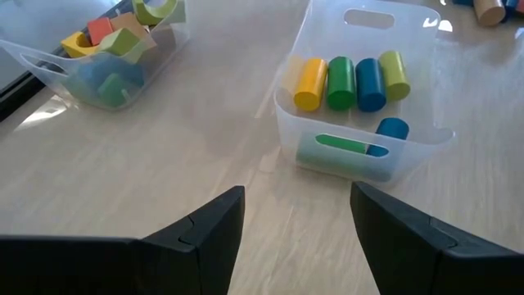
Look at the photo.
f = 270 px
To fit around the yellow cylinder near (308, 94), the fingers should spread 3 centimeters.
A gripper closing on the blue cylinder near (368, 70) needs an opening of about 3 centimeters.
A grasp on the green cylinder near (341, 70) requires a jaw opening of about 3 centimeters.
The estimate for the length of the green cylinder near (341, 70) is 6 centimeters.
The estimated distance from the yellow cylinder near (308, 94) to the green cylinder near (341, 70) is 5 centimeters.
